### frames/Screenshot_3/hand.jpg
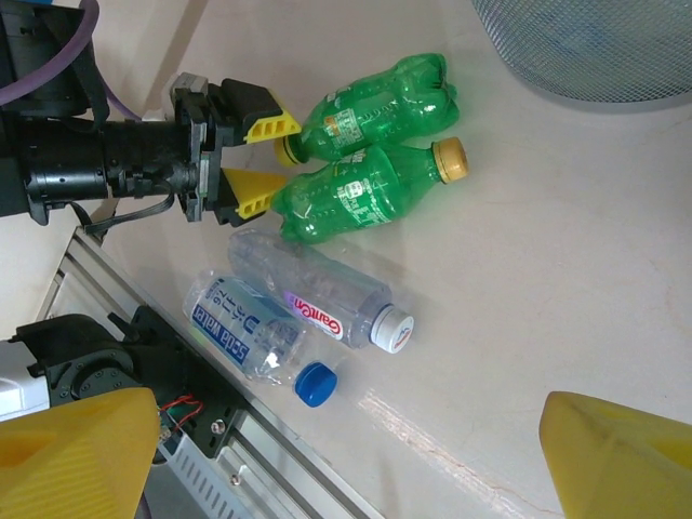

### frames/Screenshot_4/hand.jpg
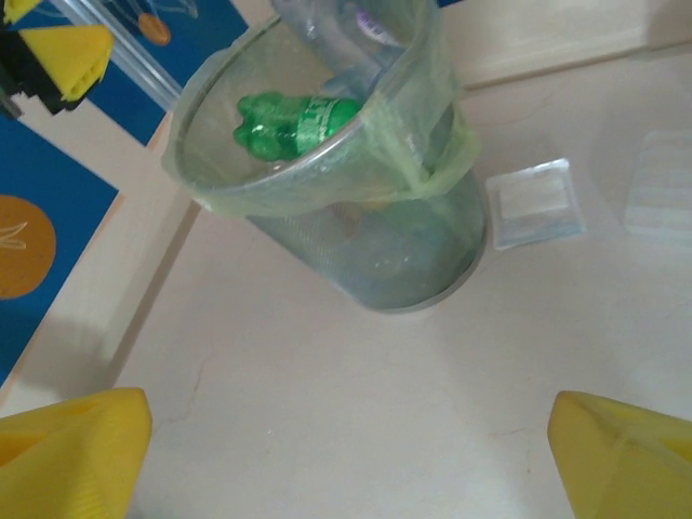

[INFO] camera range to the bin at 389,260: 41.9 centimeters
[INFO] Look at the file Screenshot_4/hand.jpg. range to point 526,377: 41.6 centimeters
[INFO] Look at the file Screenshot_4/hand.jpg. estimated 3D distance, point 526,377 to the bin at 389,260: 17.8 centimeters
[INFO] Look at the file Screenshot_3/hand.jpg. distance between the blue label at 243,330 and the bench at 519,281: 21.7 centimeters
